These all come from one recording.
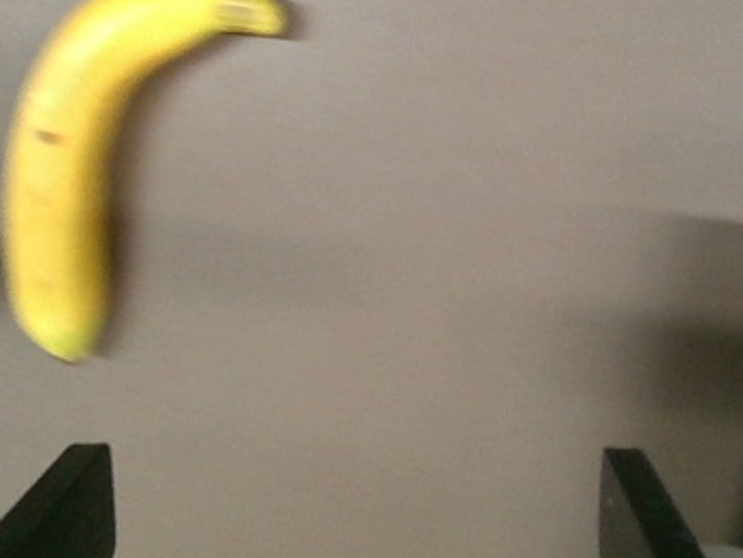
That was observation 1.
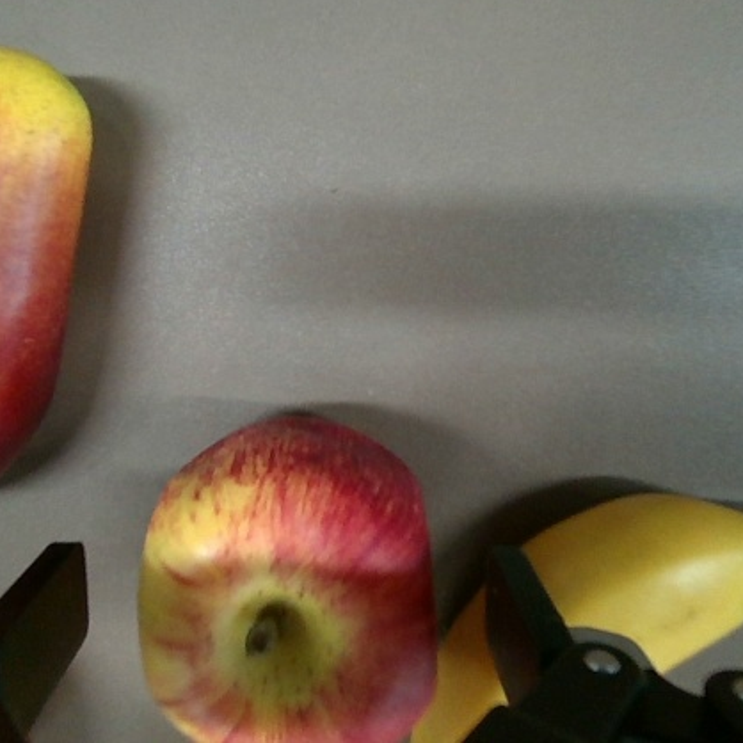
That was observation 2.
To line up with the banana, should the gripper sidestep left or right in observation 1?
left

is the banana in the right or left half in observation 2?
right

